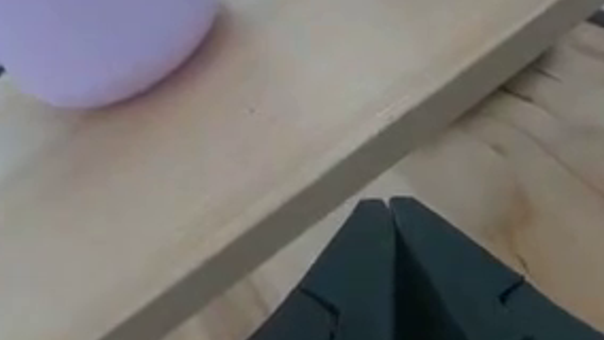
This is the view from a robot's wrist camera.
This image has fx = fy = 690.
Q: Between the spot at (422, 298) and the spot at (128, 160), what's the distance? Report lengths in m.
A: ~0.152 metres
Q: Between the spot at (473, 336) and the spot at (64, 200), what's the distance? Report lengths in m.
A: ~0.175 metres
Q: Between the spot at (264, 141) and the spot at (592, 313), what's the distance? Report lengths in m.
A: ~0.163 metres
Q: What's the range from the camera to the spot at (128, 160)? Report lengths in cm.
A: I'd estimate 21.5 centimetres.
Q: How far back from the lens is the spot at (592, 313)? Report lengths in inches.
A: Close to 10.8 inches.
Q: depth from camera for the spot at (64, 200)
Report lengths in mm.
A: About 215 millimetres.
